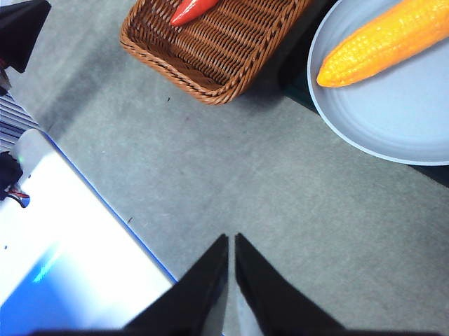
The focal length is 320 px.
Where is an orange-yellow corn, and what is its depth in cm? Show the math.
Position in the image: (386, 43)
Edges: (371, 20), (395, 64)
Size in the image = √((395 − 371)² + (64 − 20)²) = 50 px
Actual size ≈ 4.3 cm
Depth = focal length × actual size / size in the image = 320 × 4.3 / 50 = 27.5 cm
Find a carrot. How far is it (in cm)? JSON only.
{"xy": [193, 10], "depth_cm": 40.6}
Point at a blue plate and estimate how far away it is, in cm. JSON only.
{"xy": [393, 119], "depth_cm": 28.5}
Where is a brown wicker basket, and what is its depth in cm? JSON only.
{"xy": [218, 52], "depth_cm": 39.1}
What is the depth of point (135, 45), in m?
0.379
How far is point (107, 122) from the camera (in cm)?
43.8
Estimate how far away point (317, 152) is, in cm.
31.2
